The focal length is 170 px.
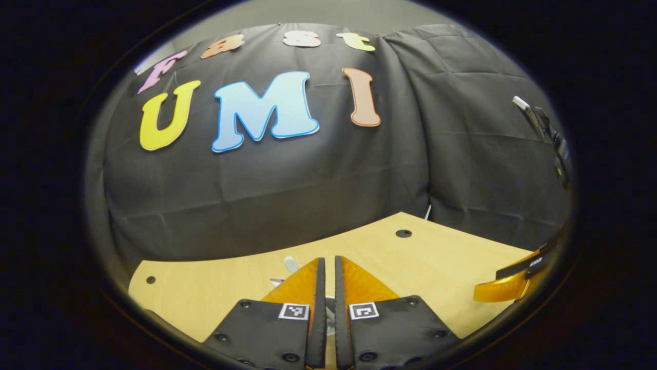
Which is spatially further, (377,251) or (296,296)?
(377,251)

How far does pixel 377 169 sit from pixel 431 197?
339 millimetres

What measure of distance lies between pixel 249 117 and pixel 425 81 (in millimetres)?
784

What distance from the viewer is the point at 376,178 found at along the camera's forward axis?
64.8 cm

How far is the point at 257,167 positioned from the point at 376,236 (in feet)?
1.53

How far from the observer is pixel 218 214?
0.47 meters

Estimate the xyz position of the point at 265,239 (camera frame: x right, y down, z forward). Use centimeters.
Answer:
(-22.8, 20.5, 53.8)

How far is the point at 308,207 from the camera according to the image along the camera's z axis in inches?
22.47

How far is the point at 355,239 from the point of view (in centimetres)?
51.3

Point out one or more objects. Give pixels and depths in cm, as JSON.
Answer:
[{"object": "wooden counter", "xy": [426, 257], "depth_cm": 33.2}]

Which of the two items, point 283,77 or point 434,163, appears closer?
point 283,77

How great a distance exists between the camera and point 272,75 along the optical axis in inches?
17.48

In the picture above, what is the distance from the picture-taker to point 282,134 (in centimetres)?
49.9

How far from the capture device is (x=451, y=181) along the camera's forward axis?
555mm

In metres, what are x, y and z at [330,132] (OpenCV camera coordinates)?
(0.008, -0.228, 0.553)

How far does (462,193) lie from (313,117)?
2.217ft

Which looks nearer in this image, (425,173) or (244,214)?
(244,214)

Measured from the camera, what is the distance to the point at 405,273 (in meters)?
0.31
